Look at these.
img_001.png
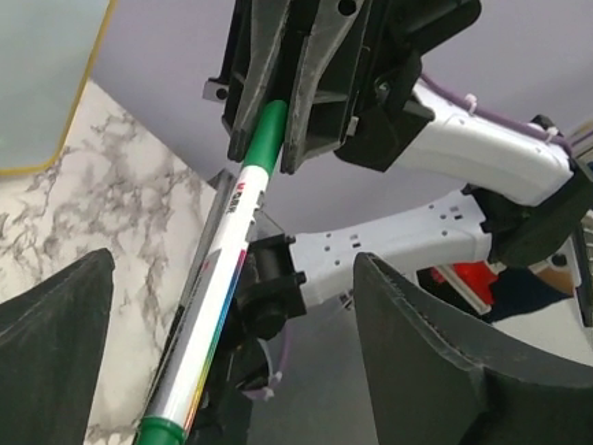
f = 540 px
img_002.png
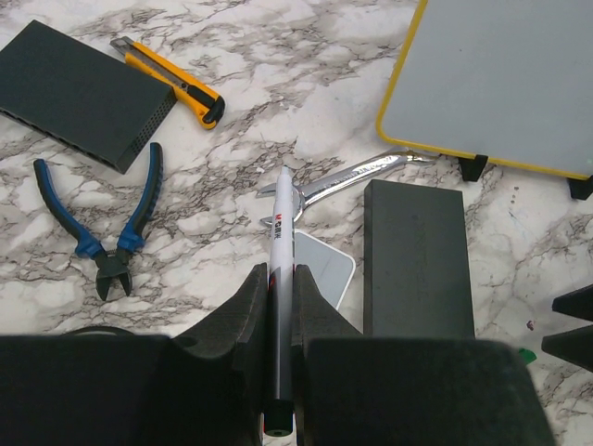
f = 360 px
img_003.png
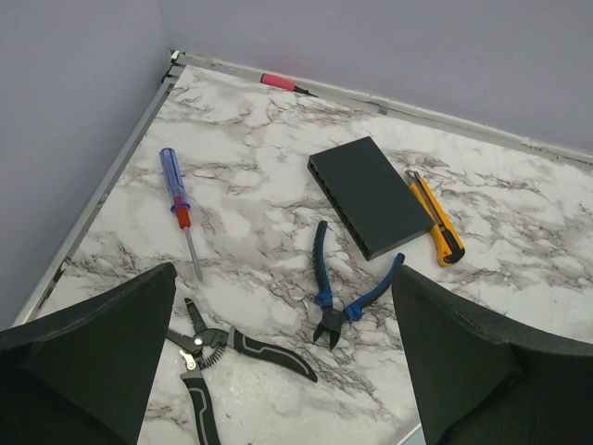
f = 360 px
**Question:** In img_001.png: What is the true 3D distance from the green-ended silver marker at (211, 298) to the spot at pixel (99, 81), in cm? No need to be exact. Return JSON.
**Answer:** {"estimate_cm": 72}

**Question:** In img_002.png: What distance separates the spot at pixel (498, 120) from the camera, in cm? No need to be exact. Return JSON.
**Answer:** {"estimate_cm": 37}

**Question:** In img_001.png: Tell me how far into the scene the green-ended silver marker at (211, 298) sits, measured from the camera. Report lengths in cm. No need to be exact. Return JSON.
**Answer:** {"estimate_cm": 14}

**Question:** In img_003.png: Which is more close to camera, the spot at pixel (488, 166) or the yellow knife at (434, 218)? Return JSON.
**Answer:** {"estimate": "yellow knife at (434, 218)"}

